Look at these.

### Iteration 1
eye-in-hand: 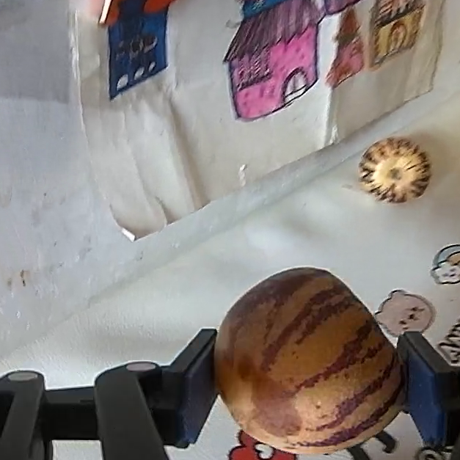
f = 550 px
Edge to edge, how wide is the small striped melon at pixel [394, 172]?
~5.2 cm


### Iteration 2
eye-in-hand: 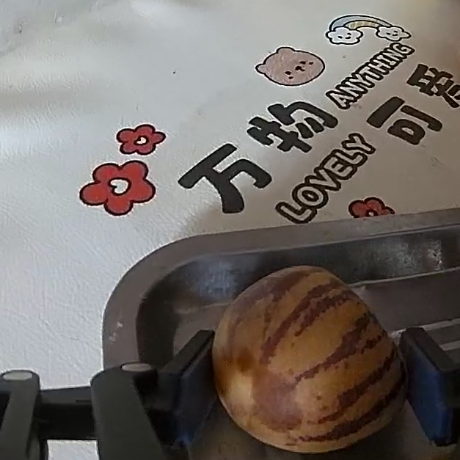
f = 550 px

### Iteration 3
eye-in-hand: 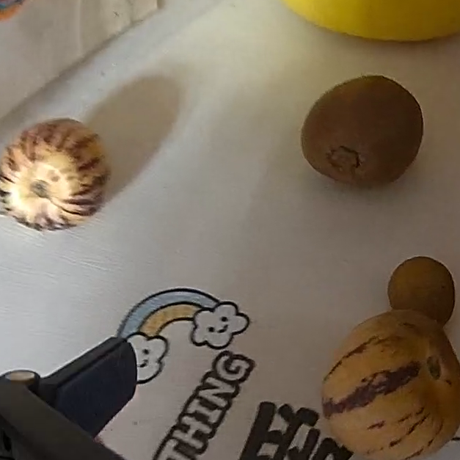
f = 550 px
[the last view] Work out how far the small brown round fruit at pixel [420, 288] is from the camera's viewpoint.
~20.4 cm

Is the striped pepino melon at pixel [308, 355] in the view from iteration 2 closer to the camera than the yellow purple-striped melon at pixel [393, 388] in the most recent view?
Yes

